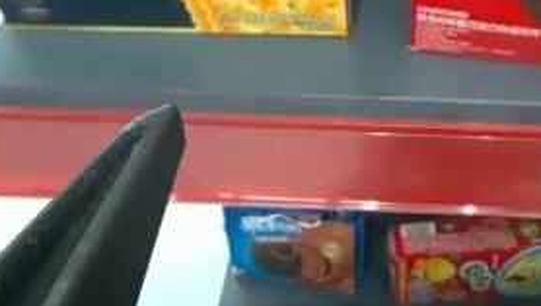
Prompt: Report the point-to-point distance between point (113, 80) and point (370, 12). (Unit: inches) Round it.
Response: Roughly 5 inches.

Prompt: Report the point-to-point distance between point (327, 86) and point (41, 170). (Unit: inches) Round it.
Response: Roughly 5 inches.

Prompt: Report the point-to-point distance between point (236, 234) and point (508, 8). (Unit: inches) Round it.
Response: Roughly 17 inches.

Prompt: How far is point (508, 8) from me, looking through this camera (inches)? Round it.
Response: Point (508, 8) sits about 9 inches away.

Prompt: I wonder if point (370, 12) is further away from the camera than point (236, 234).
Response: No.

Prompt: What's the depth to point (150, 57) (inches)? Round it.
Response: Close to 12 inches.

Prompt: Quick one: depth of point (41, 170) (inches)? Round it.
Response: I'd say 12 inches.

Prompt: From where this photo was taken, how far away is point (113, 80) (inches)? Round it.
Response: It's 12 inches away.

